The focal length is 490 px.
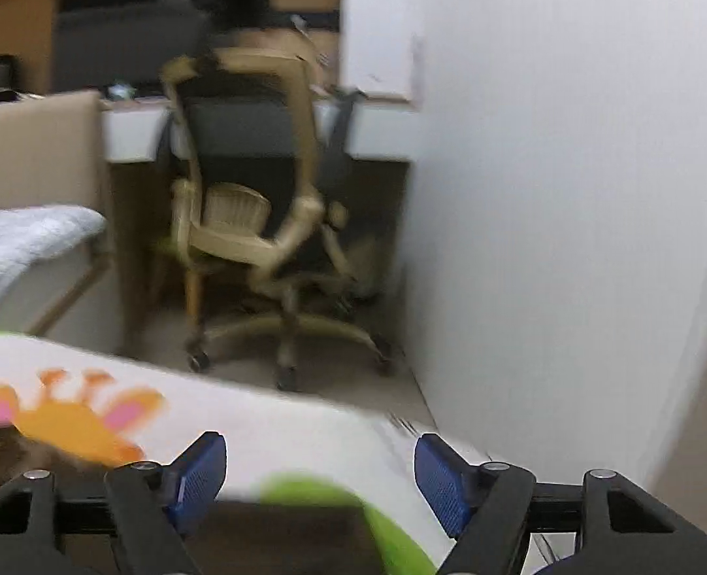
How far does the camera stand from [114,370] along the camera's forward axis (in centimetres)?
39.3

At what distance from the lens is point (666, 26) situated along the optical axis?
385 mm

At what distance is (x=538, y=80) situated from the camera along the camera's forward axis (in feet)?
2.24

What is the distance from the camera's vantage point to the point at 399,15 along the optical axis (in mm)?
1355

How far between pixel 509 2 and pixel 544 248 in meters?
0.45

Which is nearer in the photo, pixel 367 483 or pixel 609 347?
pixel 367 483

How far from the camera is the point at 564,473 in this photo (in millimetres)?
621

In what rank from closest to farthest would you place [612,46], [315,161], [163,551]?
[163,551]
[612,46]
[315,161]

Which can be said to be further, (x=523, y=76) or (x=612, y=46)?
(x=523, y=76)

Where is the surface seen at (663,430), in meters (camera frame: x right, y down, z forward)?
(0.332, 0.142, 0.428)

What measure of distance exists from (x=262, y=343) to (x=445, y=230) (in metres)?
0.70

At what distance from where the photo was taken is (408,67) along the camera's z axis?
139.9cm

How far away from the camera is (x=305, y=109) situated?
96.9 cm

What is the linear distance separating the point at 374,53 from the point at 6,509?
1.53 m

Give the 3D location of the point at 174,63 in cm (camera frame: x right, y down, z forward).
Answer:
(-42.2, -55.4, 105.0)

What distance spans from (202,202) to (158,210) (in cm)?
42.3

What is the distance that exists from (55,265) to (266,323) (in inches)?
25.30

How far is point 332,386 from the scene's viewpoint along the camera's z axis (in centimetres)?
136.0

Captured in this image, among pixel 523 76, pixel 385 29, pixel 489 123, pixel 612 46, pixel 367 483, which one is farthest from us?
pixel 385 29

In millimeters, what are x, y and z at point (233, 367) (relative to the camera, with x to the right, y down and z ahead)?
(-353, 235, 1402)

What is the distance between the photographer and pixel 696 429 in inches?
16.51

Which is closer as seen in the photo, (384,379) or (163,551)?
(163,551)

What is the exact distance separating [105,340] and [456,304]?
0.98m
